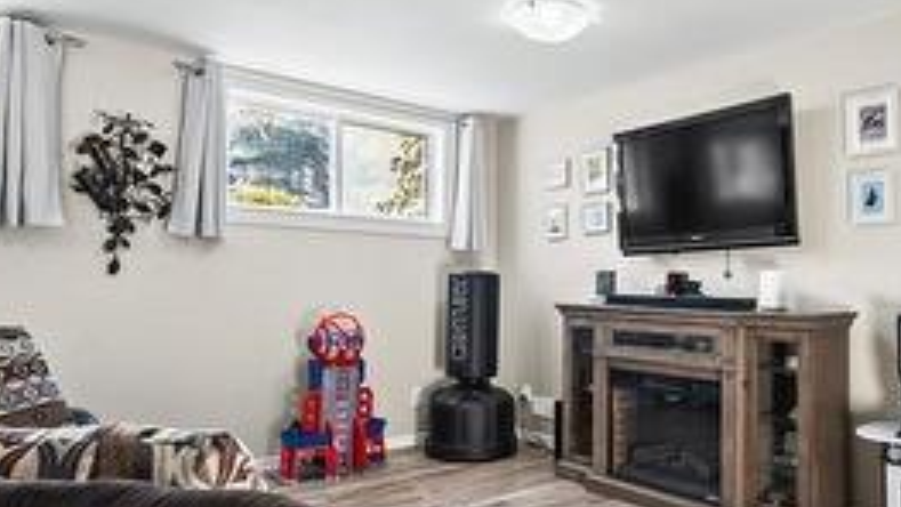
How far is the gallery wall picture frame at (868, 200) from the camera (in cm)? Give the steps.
Edge pixels: (871, 167), (871, 226)
Actual size ~ 26.0 cm
Apparent size = 226 - 167 = 59 px
Focal length ~ 680 px
Distance from the camera = focal length * actual size / apparent size = 680 * 26.0 / 59 = 299.7 cm
